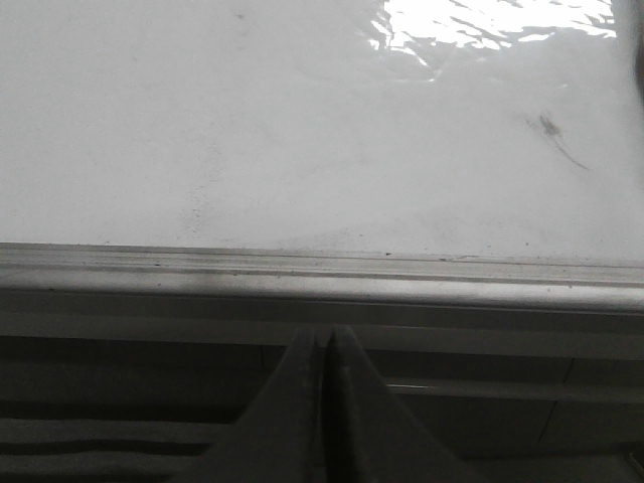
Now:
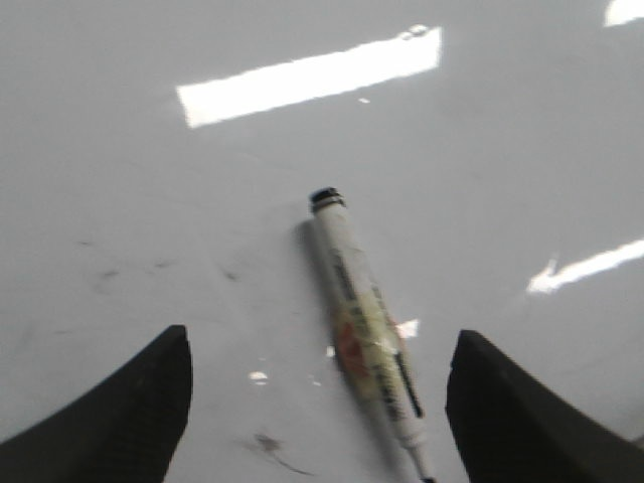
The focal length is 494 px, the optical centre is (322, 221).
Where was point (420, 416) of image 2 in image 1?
out of view
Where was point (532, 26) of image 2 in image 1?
out of view
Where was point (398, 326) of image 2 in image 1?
out of view
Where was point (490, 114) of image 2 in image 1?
out of view
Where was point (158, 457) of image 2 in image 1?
on the gripper
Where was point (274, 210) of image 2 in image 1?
out of view
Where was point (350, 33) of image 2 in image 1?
out of view
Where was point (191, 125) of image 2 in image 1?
out of view
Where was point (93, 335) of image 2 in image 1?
out of view
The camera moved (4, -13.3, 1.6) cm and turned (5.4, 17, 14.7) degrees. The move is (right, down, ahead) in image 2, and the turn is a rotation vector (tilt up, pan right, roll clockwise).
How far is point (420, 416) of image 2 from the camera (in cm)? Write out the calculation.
Same point in image 1: out of view, so can't triangulate
Depth: about 21.2 cm
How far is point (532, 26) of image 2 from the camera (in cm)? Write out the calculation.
Same point in image 1: out of view, so can't triangulate
Depth: about 29.6 cm
